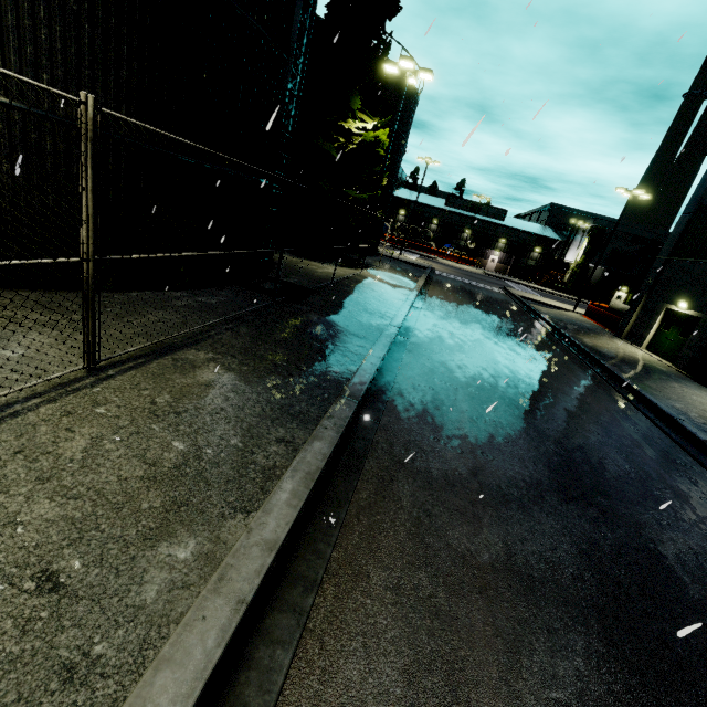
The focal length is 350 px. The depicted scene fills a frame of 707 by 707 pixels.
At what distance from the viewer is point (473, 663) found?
8.91 feet

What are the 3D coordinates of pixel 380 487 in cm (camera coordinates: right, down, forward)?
(33, 161, 425)

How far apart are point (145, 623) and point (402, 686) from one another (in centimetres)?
189

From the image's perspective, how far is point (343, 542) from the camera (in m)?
3.40

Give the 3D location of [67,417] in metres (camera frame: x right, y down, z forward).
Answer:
(-3.12, 0.69, 3.86)

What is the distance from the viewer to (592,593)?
3.62 m

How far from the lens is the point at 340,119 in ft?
61.4

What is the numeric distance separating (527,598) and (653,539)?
105 inches

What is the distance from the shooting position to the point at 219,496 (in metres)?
3.73

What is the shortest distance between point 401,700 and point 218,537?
1946 millimetres

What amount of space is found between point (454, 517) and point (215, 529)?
2.60 meters

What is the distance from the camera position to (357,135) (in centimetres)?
1992

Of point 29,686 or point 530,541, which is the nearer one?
point 29,686

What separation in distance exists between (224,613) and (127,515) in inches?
59.0

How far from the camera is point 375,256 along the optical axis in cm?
3025

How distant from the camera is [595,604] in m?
3.50

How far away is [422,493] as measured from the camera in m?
4.35

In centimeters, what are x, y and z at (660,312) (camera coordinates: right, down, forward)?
(1703, -230, 1964)

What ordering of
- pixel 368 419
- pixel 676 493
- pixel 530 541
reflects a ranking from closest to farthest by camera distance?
pixel 530 541
pixel 368 419
pixel 676 493

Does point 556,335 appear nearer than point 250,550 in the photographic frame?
No

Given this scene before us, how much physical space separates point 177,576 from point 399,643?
1.85 m

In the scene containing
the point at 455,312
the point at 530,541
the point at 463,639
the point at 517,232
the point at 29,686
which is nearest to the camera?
the point at 29,686

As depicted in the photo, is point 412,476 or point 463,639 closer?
point 463,639
